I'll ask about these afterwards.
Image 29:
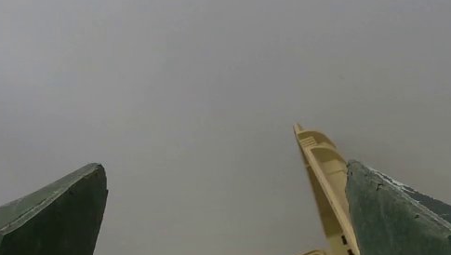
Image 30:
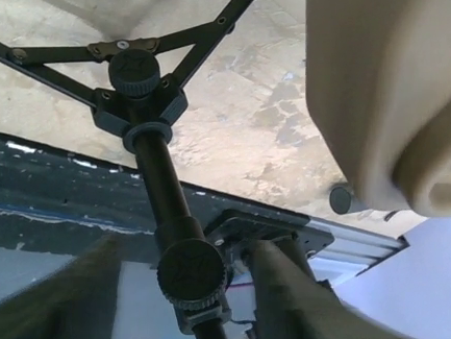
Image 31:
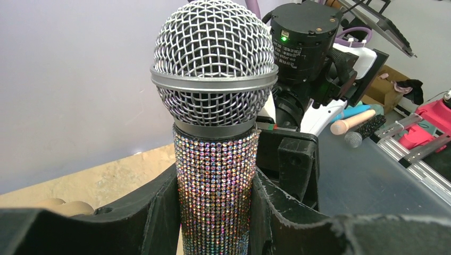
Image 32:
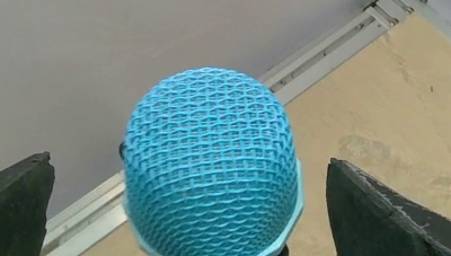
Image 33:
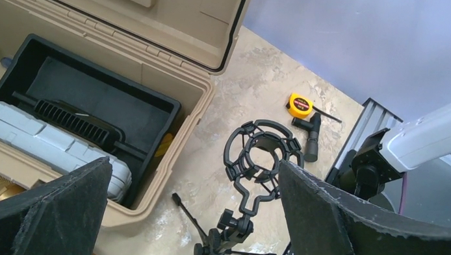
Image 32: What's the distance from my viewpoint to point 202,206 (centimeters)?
That's 10.8 centimeters.
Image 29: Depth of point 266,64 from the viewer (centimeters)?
Roughly 62.6 centimeters.
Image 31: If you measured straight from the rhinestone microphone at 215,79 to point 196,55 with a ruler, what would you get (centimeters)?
Somewhere around 1.0 centimeters.
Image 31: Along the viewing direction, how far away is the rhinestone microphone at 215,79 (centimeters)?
7.4 centimeters from the camera.
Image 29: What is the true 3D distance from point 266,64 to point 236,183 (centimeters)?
About 24.5 centimeters, straight-line.
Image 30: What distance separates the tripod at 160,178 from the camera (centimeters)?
Somewhere near 17.7 centimeters.
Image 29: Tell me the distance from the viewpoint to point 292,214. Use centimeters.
About 75.9 centimeters.
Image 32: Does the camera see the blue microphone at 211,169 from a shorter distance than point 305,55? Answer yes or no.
yes
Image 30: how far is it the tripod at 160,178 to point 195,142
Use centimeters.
About 15.8 centimeters, straight-line.
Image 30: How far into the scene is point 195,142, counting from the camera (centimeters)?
Point 195,142 sits about 33.3 centimeters away.
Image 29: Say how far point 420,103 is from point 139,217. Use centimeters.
59.5 centimeters or so.
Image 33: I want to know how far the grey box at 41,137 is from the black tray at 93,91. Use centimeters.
Around 16.5 centimeters, point to point.
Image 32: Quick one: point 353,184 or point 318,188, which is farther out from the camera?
I think point 318,188.
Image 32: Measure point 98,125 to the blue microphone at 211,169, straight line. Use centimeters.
My estimate is 37.5 centimeters.
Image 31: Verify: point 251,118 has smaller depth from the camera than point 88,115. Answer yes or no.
yes
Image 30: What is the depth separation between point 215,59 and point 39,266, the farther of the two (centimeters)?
Depth difference is 11.3 centimeters.
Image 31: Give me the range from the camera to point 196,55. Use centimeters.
The camera is 7.5 centimeters from point 196,55.
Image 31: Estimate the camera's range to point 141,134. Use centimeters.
It's roughly 65.3 centimeters from the lens.
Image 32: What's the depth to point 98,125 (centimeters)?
It's about 46.3 centimeters away.
